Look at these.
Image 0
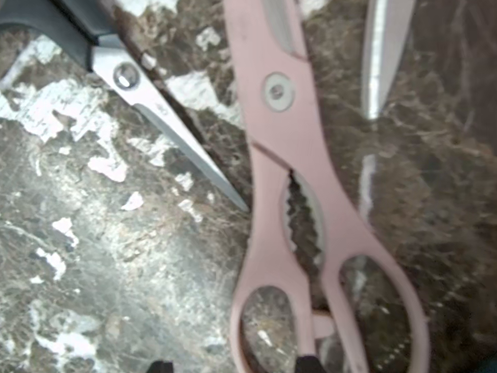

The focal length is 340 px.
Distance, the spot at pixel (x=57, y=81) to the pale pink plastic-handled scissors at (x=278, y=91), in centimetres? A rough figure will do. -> 8 centimeters
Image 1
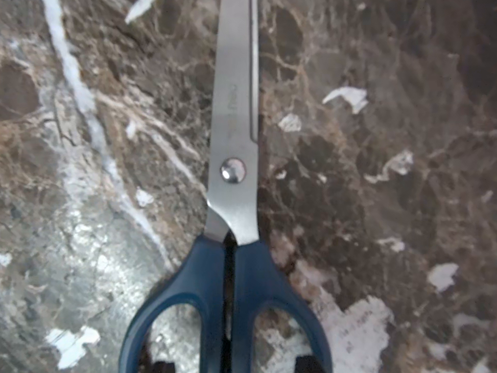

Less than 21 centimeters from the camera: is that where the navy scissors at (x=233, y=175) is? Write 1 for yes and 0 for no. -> 1
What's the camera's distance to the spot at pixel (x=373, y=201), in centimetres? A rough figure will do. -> 11 centimeters
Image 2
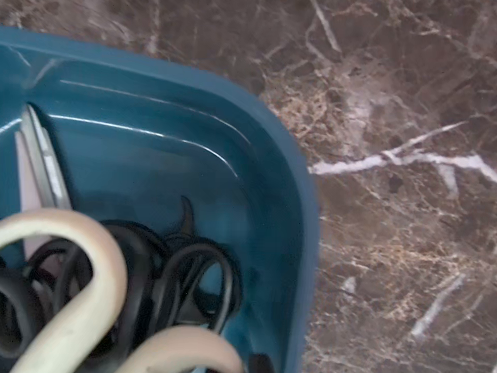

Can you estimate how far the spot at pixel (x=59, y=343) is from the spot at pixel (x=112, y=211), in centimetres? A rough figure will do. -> 8 centimeters
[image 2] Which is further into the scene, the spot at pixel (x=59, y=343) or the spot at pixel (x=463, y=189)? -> the spot at pixel (x=463, y=189)
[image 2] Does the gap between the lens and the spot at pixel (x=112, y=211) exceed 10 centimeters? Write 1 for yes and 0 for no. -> 1
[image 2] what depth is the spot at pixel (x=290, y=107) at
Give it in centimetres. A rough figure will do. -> 18 centimeters
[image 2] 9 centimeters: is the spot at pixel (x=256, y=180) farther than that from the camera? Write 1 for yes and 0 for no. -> 1
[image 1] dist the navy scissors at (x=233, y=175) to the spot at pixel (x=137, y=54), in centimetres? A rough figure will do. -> 5 centimeters
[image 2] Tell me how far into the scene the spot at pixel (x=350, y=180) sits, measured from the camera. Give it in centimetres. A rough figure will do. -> 19 centimeters
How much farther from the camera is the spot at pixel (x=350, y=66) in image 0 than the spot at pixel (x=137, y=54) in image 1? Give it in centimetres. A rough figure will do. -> 2 centimeters
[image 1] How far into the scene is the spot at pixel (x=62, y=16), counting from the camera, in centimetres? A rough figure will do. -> 10 centimeters
